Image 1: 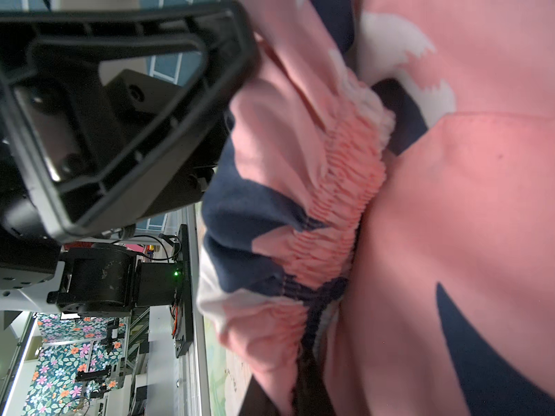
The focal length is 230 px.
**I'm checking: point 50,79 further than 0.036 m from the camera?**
Yes

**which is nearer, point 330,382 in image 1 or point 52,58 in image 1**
Point 52,58 in image 1

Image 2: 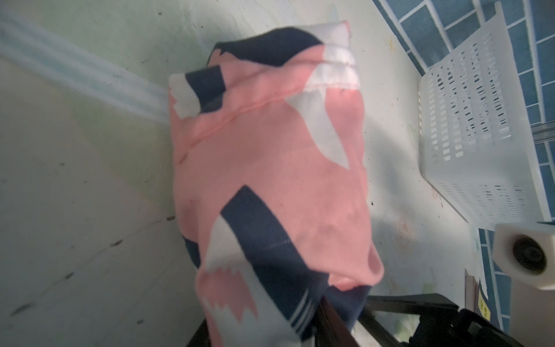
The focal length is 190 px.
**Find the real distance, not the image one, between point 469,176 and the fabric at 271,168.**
0.32 m

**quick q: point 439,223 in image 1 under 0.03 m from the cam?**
No

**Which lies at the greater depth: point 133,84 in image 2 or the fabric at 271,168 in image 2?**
Point 133,84 in image 2

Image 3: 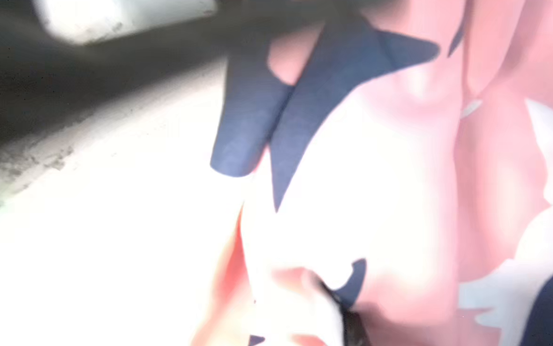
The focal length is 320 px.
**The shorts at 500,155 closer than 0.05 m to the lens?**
No

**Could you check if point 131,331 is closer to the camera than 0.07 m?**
No

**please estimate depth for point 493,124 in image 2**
0.24 m

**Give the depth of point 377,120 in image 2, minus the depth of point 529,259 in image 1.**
0.19 m

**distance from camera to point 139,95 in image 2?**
0.09 m

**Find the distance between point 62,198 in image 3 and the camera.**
0.17 m

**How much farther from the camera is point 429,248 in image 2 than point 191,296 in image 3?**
0.15 m

